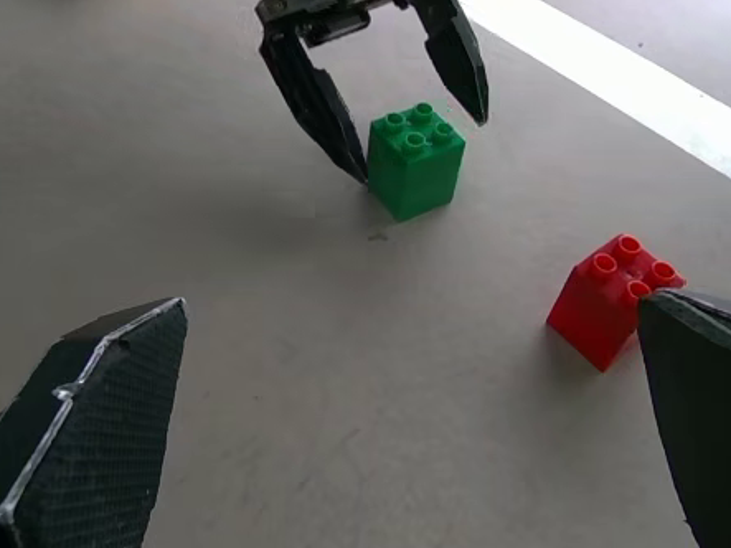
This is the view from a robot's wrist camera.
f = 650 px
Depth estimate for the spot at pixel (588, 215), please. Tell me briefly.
The range from the camera to the spot at pixel (588, 215) is 11.8 inches.
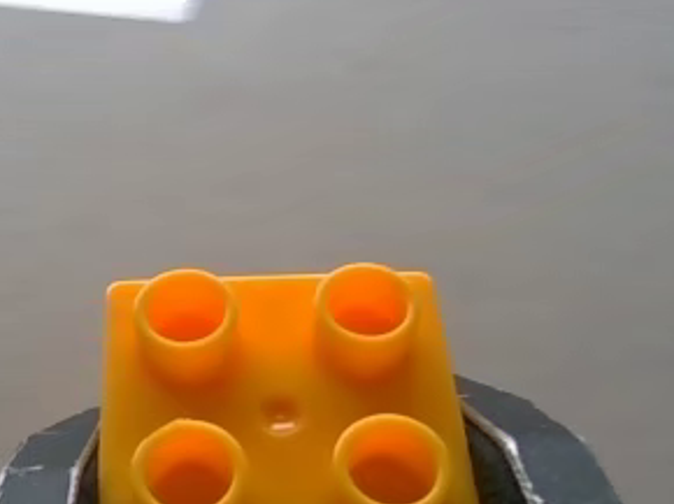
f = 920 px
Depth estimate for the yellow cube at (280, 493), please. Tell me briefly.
The range from the camera to the yellow cube at (280, 493) is 2.8 inches.
